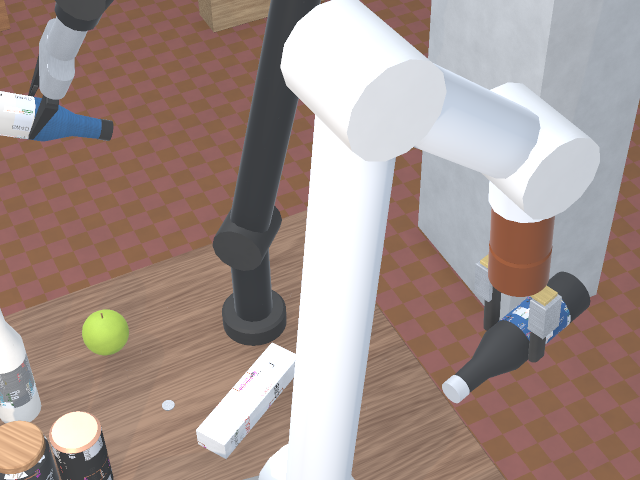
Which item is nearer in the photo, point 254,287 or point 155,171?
point 254,287

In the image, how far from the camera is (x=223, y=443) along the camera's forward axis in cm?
155.9

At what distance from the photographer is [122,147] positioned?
3289 mm

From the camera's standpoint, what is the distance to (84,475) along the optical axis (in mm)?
1485

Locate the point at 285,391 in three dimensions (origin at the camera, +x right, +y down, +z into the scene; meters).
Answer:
(-0.050, 0.218, 1.663)

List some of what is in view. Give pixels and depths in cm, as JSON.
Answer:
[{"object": "bottle", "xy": [514, 338], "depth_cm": 142.4}]

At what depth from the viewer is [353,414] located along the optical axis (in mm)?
1284

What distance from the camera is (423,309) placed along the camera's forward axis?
2.825 m

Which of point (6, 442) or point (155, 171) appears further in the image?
point (155, 171)

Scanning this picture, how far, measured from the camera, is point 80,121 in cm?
163.2

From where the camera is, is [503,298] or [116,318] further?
[503,298]

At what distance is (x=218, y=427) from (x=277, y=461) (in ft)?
0.601

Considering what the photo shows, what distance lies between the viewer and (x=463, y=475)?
61.26 inches

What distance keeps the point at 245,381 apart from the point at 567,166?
636mm

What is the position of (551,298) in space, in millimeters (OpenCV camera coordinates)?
(270, 68, 1345)

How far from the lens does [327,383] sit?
1232 millimetres

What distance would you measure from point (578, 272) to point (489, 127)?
1.708 metres

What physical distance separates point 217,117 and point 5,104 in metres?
1.821
